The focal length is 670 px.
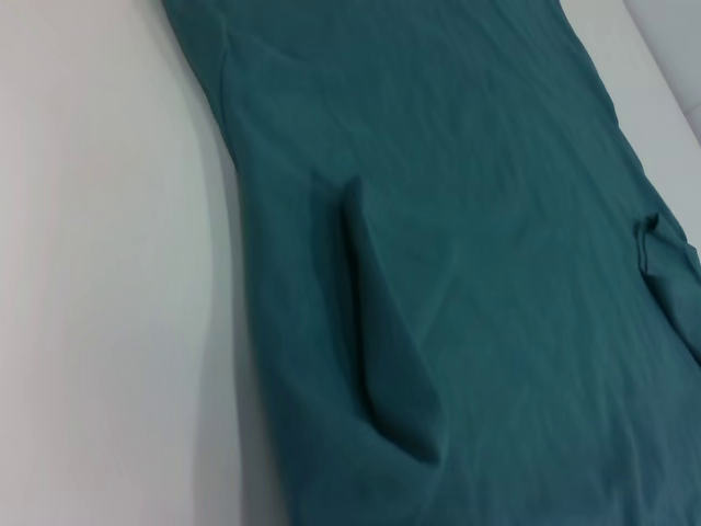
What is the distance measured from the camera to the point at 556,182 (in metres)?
0.476

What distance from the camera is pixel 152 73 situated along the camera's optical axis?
0.252 m

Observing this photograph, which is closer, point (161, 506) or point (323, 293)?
point (161, 506)

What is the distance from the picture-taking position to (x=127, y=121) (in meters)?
0.232

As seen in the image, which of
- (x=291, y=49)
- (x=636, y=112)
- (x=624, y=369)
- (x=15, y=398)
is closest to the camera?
(x=15, y=398)

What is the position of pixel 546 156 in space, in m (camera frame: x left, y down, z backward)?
(-0.147, -0.081, -0.485)

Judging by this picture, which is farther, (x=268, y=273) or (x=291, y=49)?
(x=291, y=49)

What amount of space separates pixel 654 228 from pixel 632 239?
0.097ft

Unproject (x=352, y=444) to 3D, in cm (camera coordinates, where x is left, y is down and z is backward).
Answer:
(-0.3, 5.6, -21.2)

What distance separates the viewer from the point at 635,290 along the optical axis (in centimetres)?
47.9

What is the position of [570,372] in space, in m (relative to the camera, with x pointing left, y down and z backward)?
(-0.121, 0.056, -0.357)

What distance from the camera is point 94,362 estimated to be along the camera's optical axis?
183 mm

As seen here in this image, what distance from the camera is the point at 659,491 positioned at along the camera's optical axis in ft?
1.187

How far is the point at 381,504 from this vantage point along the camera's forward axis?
0.686ft

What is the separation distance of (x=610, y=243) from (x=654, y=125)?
38.2 centimetres

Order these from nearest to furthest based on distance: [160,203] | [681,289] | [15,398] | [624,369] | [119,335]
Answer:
[15,398] → [119,335] → [160,203] → [624,369] → [681,289]

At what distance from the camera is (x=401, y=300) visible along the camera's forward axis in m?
0.278

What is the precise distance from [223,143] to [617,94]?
60.2 cm

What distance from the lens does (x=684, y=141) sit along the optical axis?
867mm

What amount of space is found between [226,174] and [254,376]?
0.081 metres

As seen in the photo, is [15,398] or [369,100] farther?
[369,100]

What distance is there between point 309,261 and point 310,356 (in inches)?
1.64

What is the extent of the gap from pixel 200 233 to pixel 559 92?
44.4cm
